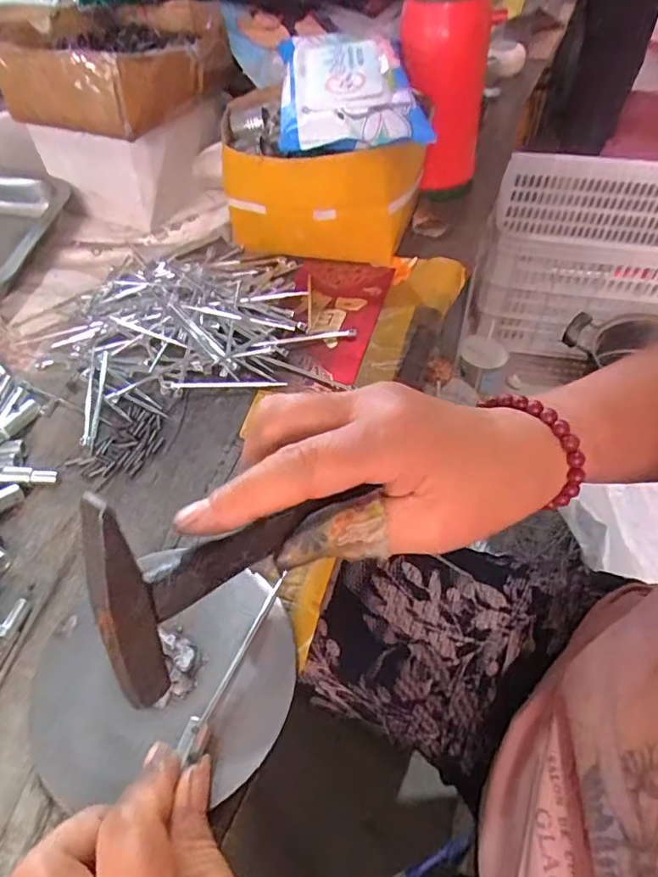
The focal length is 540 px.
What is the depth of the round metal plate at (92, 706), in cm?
27.0
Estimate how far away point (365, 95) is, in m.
0.415
